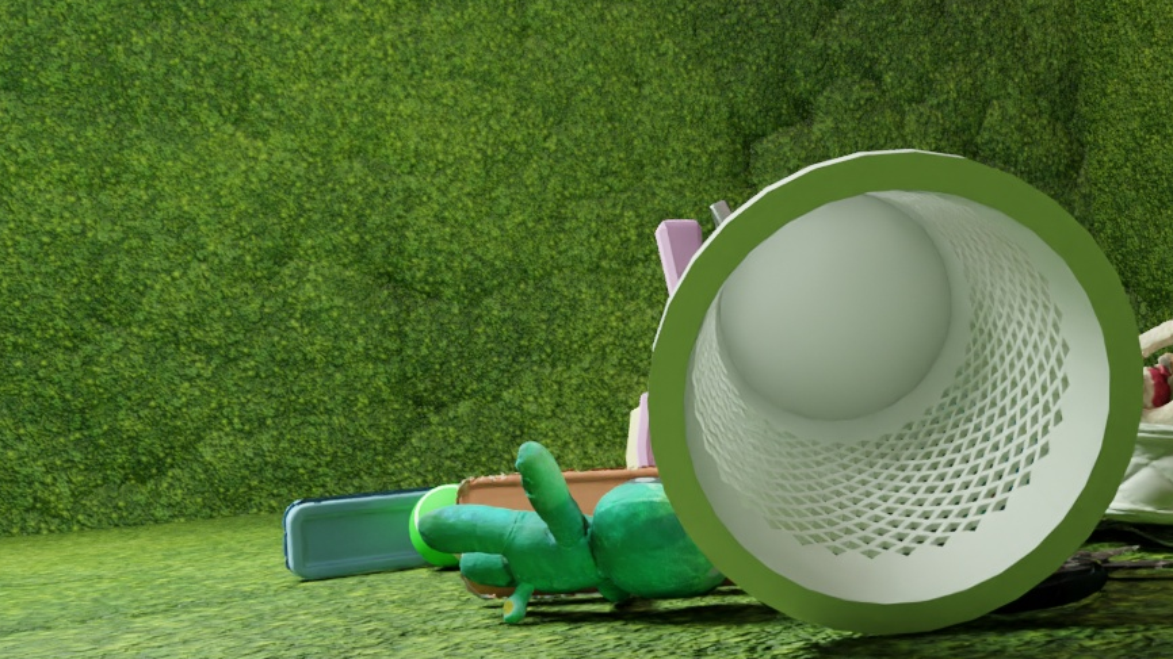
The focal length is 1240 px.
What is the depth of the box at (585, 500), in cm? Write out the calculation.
Edges: (444, 494), (657, 478)
Actual span ~ 12.0 cm
Apparent span = sqrt((657 - 444)**2 + (494 - 478)**2) = 214 px
Distance = focal length * actual span / apparent span = 1240 * 12.0 / 214 = 69.5 cm
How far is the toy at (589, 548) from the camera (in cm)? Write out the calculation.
Edges: (417, 530), (685, 532)
Actual span ~ 13.5 cm
Apparent span = sqrt((685 - 417)**2 + (532 - 530)**2) = 268 px
Distance = focal length * actual span / apparent span = 1240 * 13.5 / 268 = 62.5 cm
